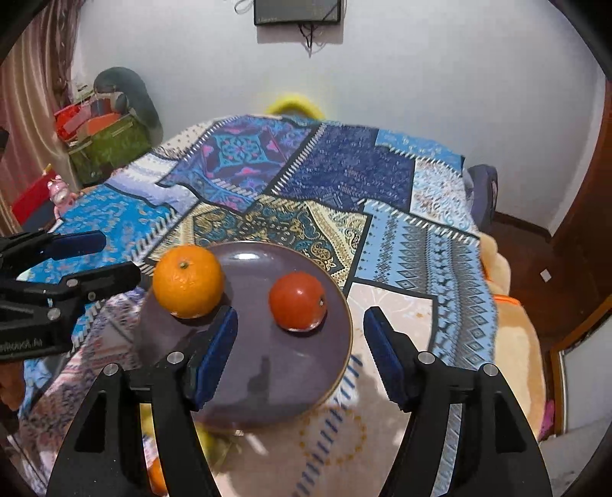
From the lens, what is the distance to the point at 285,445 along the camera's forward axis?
0.443 feet

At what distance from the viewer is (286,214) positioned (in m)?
0.315

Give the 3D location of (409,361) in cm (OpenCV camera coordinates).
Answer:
(3.9, 3.8, 7.1)

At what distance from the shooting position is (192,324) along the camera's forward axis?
198mm

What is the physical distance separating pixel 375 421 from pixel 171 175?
453 millimetres

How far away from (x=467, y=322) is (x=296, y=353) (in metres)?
0.175

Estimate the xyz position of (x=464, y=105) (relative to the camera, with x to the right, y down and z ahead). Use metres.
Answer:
(0.852, -0.762, 0.811)

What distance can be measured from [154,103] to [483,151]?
2.013 m

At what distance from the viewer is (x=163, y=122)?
117.5 centimetres

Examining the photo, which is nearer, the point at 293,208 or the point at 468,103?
the point at 293,208

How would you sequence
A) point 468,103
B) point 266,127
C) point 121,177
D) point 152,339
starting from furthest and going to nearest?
point 468,103 > point 266,127 > point 121,177 > point 152,339

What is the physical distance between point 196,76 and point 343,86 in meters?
0.805

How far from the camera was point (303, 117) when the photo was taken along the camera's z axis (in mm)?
1077

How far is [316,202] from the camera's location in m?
0.324

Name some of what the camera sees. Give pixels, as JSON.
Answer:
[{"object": "orange fruit", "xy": [156, 476]}]

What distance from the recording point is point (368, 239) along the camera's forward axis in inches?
11.25

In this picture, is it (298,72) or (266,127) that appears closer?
(266,127)

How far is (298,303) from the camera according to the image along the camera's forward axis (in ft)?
0.593
